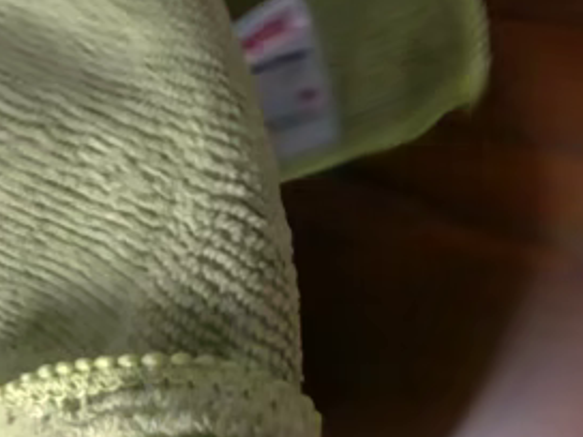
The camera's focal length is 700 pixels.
The surface at (144,16) sits 14.3 centimeters from the camera.
The surface at (509,249) sits 15.2 centimeters from the camera.
Going straight from the surface at (144,16) to the surface at (176,215) covers 4.2 centimeters.
From the lens, the surface at (322,97) is about 15.4 centimeters away.
As the crow flies, the surface at (3,183) to the surface at (301,131) is 6.7 centimeters.
